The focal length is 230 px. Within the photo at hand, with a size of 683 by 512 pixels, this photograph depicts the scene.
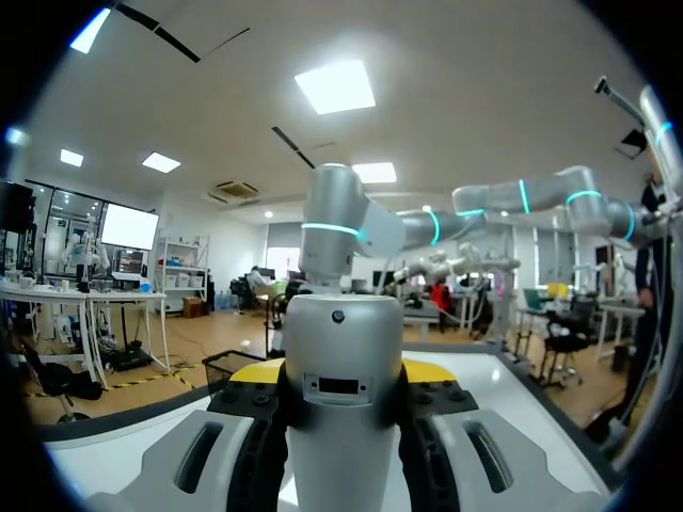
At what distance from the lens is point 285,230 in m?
5.61

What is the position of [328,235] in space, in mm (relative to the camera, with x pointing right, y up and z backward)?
(-29, 44, -347)

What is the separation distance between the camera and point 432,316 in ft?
5.06

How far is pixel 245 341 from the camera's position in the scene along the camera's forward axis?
9.159 feet

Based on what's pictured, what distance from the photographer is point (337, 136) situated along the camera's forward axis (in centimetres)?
241.7

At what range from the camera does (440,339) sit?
132.89 inches

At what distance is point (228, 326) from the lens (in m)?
3.45

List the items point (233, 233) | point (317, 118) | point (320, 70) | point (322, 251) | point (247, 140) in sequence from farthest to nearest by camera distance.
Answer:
point (233, 233)
point (247, 140)
point (317, 118)
point (320, 70)
point (322, 251)

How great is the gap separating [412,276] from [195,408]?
1660 millimetres

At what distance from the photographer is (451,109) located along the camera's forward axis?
1710 millimetres

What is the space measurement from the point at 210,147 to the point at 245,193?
1783 mm

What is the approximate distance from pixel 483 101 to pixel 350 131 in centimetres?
155.2

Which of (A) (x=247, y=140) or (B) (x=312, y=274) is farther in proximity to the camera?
(A) (x=247, y=140)

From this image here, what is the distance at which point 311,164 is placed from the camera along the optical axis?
10.285ft

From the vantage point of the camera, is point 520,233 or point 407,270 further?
point 520,233

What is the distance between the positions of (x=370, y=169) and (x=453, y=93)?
1.82 meters

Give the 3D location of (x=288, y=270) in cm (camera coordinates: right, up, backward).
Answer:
(-144.0, -16.0, -548.9)

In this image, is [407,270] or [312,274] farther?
[407,270]

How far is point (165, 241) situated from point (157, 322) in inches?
59.87

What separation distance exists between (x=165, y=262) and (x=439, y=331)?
543.2 centimetres

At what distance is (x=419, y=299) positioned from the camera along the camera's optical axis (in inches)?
81.68

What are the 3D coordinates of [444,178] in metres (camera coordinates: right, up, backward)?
(1.586, 1.387, -3.248)

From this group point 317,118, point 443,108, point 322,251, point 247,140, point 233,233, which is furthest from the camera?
point 233,233
